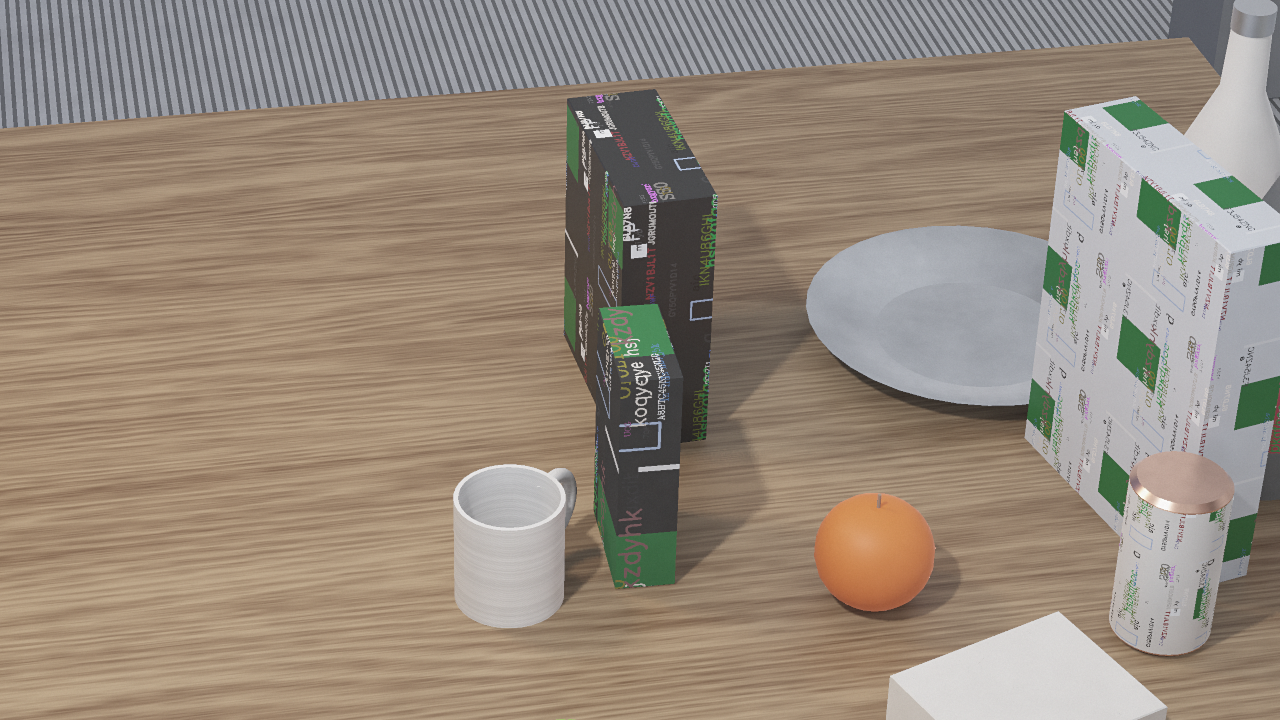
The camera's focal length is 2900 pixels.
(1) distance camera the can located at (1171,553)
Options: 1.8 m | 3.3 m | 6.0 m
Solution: 1.8 m
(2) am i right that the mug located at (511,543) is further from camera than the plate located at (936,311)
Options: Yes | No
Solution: No
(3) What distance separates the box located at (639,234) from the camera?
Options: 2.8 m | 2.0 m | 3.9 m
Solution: 2.0 m
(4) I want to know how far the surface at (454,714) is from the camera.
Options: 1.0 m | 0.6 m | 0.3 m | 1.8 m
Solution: 1.8 m
